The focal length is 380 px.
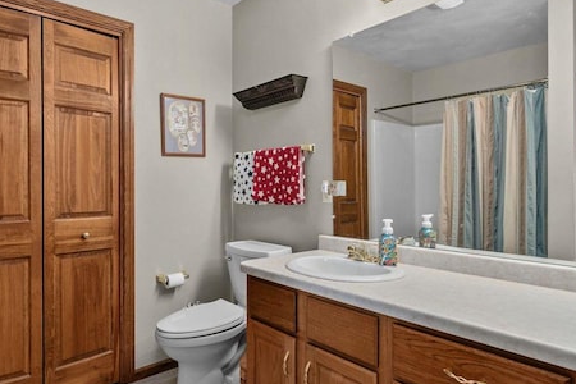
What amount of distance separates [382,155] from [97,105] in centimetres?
161

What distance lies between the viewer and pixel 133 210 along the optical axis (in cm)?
226

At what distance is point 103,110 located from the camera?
2.15 meters

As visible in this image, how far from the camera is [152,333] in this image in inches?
94.2

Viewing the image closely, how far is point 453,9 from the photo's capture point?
5.32 ft

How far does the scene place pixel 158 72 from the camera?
2367mm

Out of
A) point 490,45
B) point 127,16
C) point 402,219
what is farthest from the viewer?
point 127,16

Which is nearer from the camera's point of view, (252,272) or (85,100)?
(252,272)

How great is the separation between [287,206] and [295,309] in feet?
3.18

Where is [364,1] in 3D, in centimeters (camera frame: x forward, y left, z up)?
(193, -38, 96)

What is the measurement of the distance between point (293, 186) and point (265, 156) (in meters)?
0.30

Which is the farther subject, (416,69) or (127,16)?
(127,16)

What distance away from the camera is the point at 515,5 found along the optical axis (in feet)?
4.82

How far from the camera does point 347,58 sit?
2010 millimetres

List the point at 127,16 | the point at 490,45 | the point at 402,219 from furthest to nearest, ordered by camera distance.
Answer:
1. the point at 127,16
2. the point at 402,219
3. the point at 490,45

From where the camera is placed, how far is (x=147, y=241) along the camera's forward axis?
7.69 ft

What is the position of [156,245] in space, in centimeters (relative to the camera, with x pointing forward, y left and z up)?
(239, 84, -34)

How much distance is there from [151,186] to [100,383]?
1.18m

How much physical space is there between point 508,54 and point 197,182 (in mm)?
1870

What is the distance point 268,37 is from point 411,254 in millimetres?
1611

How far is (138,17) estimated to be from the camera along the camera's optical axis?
2275 mm

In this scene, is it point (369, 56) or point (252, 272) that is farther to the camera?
point (369, 56)

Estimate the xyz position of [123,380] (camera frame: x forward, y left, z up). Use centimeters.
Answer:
(226, 99, -113)
